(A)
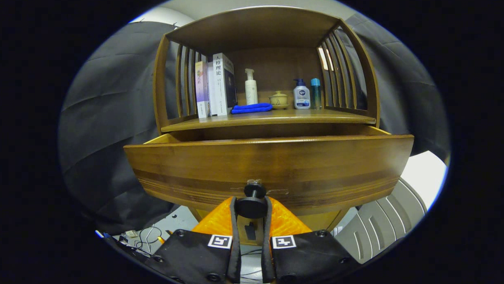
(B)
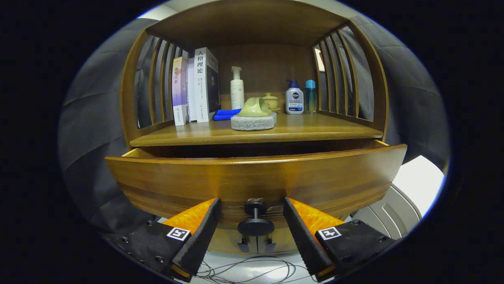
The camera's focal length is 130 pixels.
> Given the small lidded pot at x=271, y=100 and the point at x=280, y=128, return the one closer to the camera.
The point at x=280, y=128
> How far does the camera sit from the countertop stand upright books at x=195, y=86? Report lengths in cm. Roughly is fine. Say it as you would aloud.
Thirty-two centimetres
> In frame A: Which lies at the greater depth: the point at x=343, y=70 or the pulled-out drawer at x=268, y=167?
The point at x=343, y=70
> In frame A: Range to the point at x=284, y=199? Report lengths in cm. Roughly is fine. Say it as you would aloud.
Fifteen centimetres
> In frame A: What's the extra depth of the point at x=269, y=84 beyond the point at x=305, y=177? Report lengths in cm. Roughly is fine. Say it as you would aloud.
Thirty-nine centimetres
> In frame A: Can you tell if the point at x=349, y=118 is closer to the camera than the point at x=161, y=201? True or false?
True
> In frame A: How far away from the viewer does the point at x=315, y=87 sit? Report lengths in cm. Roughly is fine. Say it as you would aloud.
Forty-three centimetres
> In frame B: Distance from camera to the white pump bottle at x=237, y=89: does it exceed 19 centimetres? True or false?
True
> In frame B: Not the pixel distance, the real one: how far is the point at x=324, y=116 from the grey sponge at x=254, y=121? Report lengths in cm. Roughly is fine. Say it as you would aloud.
Twenty-eight centimetres
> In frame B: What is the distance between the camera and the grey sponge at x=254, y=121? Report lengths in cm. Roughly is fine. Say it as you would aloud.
Twenty-one centimetres
